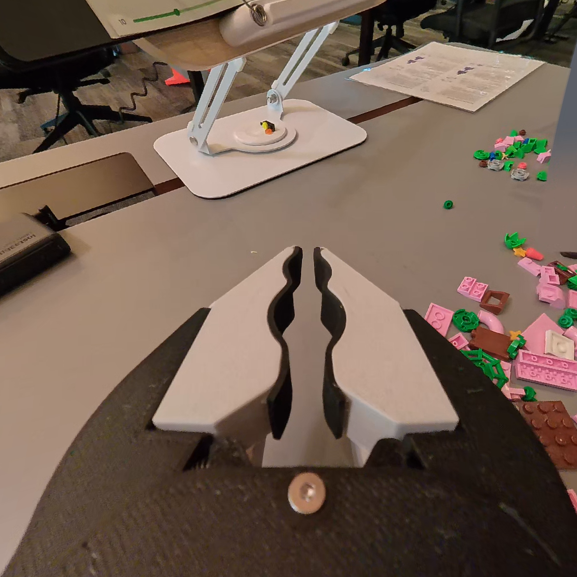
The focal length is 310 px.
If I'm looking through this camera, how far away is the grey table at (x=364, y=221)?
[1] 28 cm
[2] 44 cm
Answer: [1]
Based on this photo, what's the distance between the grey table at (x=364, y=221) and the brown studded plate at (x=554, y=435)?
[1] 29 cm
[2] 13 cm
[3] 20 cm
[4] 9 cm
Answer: [3]
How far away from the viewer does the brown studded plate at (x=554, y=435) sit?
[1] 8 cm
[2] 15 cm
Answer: [2]
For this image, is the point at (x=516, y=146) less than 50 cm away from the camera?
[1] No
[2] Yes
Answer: [2]
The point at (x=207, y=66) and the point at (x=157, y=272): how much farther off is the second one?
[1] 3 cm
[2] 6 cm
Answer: [2]
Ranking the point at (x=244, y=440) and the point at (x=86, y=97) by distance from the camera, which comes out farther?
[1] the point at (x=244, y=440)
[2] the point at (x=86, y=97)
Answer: [2]
